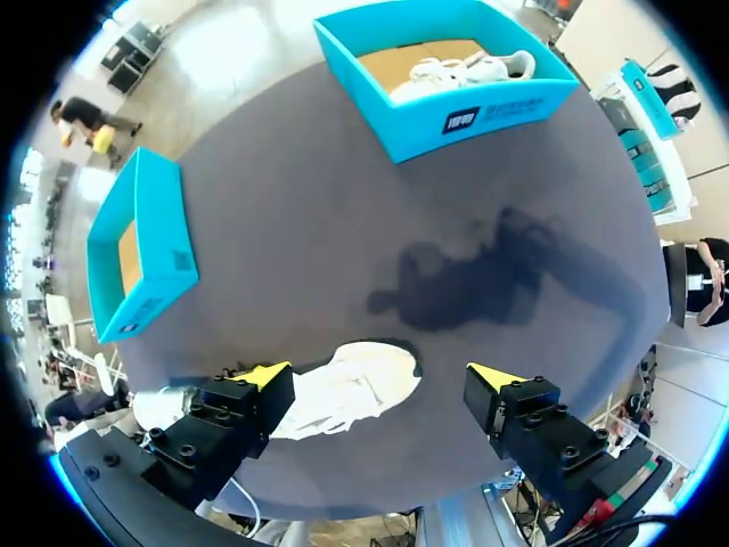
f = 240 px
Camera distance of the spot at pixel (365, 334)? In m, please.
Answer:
0.350
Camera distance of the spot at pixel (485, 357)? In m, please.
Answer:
0.341
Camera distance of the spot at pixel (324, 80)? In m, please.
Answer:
0.349
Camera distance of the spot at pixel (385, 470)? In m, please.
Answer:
0.350
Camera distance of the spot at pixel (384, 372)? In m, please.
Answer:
0.281
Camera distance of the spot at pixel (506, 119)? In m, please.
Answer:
0.295
